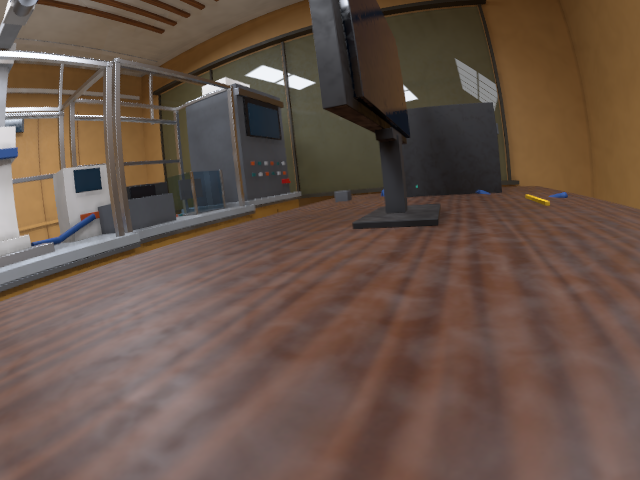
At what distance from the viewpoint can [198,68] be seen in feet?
15.85

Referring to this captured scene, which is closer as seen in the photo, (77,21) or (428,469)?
(428,469)

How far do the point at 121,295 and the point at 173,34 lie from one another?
5.81 meters

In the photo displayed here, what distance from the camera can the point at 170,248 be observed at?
84.2cm

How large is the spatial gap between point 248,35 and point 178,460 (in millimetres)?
5786

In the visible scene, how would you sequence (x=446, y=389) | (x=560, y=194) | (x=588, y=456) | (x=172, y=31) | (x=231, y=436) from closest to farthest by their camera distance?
(x=588, y=456) < (x=231, y=436) < (x=446, y=389) < (x=560, y=194) < (x=172, y=31)

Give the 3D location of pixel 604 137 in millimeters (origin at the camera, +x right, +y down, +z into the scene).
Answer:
(3450, -1243, 2514)

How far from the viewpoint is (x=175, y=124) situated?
2.83 m

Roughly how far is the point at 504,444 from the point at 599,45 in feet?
14.22

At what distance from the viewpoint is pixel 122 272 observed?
59.2 centimetres

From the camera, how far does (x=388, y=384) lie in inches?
7.26

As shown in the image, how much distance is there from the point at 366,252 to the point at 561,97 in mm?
4380

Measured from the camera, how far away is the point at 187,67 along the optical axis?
5097mm

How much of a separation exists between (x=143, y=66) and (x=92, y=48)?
162.52 inches

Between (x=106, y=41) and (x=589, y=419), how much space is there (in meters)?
6.31

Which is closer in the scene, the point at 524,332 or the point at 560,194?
the point at 524,332

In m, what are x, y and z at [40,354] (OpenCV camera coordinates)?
(-0.307, 0.126, 0.228)

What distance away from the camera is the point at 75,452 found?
0.379 feet

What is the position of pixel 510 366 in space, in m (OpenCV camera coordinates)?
(0.130, 0.086, 0.173)

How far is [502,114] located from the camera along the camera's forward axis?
3.33 m

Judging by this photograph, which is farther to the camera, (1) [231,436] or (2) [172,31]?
(2) [172,31]

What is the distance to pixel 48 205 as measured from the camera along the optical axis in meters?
3.97

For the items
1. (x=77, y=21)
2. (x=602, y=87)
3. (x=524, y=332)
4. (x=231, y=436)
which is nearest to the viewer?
(x=231, y=436)
